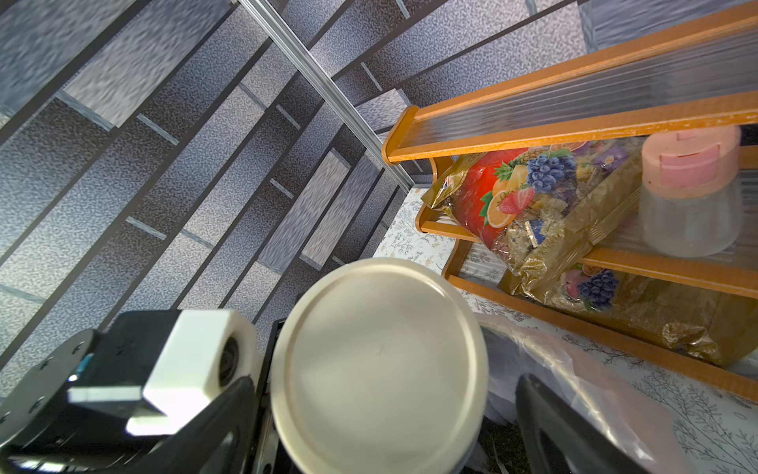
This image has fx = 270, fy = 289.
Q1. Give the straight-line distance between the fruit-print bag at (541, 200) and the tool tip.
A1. 30.6 centimeters

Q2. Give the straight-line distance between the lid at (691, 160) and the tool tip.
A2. 25.9 centimeters

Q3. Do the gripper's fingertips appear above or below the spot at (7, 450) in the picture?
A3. above

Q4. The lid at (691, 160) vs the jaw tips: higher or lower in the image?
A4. higher

